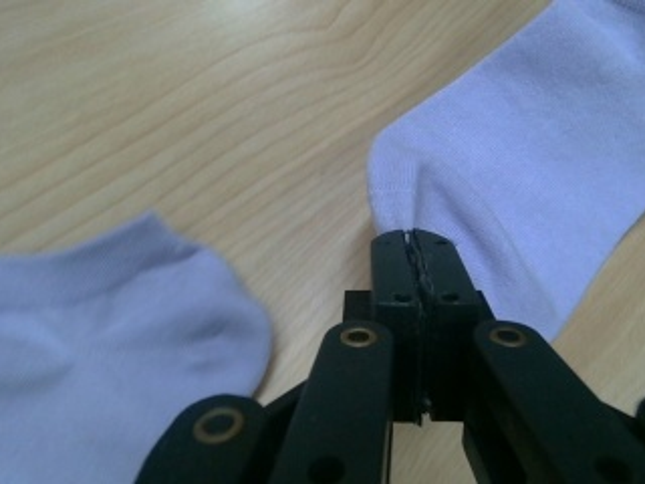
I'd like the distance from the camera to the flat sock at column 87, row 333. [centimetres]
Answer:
~14.1 cm
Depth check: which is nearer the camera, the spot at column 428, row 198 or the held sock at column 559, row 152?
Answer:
The spot at column 428, row 198
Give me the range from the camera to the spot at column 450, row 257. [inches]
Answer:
~3.6 in
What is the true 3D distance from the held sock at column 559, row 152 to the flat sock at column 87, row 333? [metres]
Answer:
~0.178 m
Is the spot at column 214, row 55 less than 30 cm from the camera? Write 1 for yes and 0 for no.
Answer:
1
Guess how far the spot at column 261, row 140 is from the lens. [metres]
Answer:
~0.179 m
